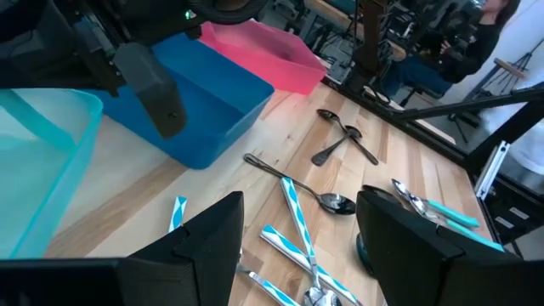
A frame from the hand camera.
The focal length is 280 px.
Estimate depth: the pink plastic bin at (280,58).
73.0 centimeters
